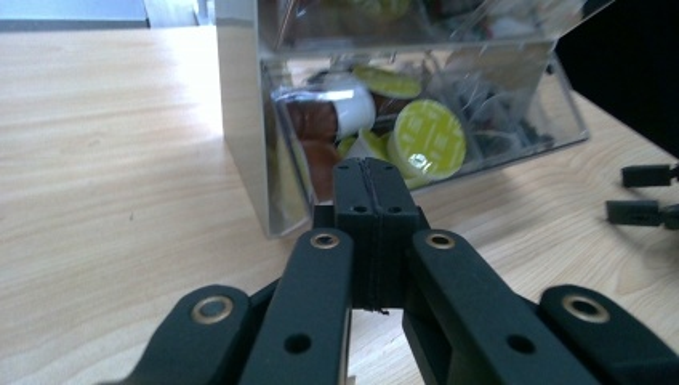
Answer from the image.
What is the distance between the camera and the spot at 625,267?
[A] 0.312 m
[B] 0.220 m
Answer:
A
Is distance camera to the spot at 594,164 smaller than 0.23 m?
[A] Yes
[B] No
Answer:
B
Calculate the distance from the spot at 625,267 to the spot at 252,313.
[A] 0.120 m
[B] 0.374 m
[C] 0.212 m
[D] 0.658 m
Answer:
B
Give me the range from the camera to the spot at 252,313.
[A] 0.310 m
[B] 0.106 m
[C] 0.062 m
[D] 0.181 m
Answer:
C
What's the range from the camera to the spot at 497,145?
[A] 0.548 m
[B] 0.264 m
[C] 0.380 m
[D] 0.183 m
Answer:
B
which is deeper the spot at 609,170 or the spot at 373,191
[A] the spot at 373,191
[B] the spot at 609,170
Answer:
B
Please determine how far apart the spot at 594,164 and the spot at 497,145 are.
[A] 0.240 m
[B] 0.479 m
Answer:
A
How far from the camera would you say the spot at 447,246 is?
[A] 0.040 m
[B] 0.077 m
Answer:
B
